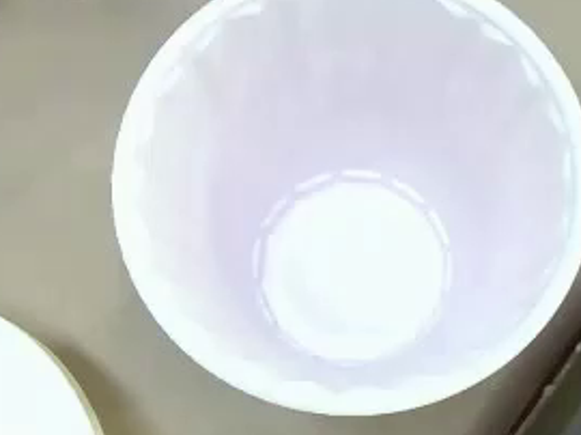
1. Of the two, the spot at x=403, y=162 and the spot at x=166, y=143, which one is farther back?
spot at x=403, y=162
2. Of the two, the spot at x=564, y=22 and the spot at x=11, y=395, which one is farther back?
spot at x=564, y=22
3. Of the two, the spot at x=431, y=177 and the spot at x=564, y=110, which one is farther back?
spot at x=431, y=177
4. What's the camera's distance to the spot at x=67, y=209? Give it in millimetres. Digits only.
267
